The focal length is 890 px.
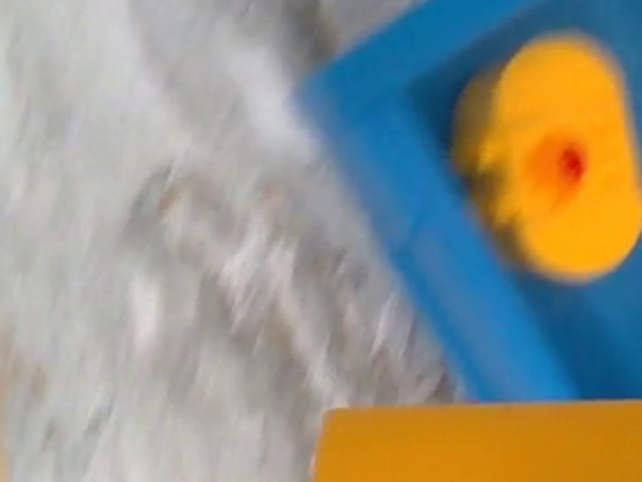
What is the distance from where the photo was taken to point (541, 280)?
10.32 inches

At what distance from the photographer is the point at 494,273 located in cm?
20.4

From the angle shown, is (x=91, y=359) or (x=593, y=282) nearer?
(x=91, y=359)

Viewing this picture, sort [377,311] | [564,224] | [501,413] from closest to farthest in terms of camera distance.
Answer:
[501,413] → [564,224] → [377,311]

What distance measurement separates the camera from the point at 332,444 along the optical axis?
7.8 cm

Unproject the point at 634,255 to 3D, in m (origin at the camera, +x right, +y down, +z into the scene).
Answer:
(0.099, 0.004, 0.270)

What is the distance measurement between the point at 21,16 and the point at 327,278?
98 mm

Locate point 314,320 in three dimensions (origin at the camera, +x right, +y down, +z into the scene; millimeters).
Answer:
(-1, 23, 252)

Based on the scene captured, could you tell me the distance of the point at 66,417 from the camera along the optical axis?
0.24 metres

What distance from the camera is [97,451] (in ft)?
0.78

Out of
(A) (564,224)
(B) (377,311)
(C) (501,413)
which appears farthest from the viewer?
(B) (377,311)

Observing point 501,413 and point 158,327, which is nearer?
point 501,413

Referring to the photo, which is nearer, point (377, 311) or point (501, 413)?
point (501, 413)

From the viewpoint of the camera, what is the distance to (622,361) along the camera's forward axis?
0.27 m

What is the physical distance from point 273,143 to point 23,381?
89mm

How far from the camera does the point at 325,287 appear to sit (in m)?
0.25

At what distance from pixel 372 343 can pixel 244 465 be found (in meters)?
0.05

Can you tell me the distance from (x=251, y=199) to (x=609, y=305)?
0.11m

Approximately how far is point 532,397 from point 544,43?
9.2 centimetres

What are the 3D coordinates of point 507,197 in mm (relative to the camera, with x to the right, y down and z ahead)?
(49, -12, 229)

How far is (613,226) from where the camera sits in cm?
23.4

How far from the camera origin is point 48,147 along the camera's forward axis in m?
0.24

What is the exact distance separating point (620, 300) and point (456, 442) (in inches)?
8.22
